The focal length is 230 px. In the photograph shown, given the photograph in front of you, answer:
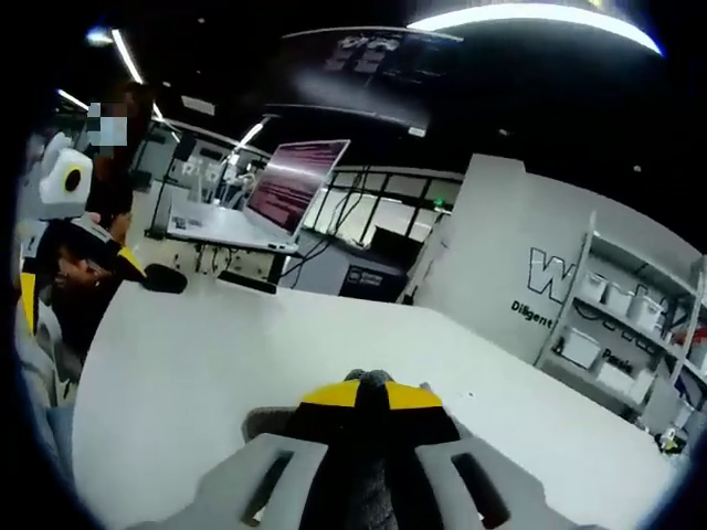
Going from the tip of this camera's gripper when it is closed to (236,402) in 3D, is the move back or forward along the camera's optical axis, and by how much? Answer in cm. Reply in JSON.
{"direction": "forward", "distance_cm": 7.1}

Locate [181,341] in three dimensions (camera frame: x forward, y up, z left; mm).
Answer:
(231, -90, 247)

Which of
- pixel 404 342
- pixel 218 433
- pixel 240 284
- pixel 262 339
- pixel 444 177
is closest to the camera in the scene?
pixel 218 433

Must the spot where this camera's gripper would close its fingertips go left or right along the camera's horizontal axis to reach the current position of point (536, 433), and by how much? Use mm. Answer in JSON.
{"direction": "right", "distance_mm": 327}

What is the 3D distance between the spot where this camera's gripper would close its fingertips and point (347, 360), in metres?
0.285

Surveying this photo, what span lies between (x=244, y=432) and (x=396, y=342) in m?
0.431

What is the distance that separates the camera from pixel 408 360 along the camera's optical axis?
0.479 meters

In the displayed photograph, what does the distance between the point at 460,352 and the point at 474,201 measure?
260.3 centimetres

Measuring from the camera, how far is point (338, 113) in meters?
0.423

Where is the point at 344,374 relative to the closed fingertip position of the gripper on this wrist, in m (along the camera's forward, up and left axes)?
(0.219, -0.104, 0.047)

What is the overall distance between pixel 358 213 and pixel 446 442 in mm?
5258

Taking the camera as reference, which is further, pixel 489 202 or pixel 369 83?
pixel 489 202

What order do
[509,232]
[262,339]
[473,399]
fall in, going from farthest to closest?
[509,232] → [473,399] → [262,339]

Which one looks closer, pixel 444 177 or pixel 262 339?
pixel 262 339

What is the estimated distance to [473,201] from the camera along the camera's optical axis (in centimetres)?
269.0

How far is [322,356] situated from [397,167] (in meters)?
4.884

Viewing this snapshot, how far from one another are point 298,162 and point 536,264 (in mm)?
2602

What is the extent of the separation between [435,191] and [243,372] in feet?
13.615

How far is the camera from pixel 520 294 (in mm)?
2192

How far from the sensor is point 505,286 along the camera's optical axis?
232.5 cm

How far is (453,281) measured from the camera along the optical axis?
2.753m

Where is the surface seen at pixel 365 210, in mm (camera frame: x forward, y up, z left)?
(4989, 1406, 28)

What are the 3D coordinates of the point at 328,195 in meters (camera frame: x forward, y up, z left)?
(5.817, 2.054, 0.984)

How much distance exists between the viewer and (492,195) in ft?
8.274

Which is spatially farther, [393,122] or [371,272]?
[371,272]

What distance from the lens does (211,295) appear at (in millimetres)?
384

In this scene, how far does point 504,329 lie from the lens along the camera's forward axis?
2.260m
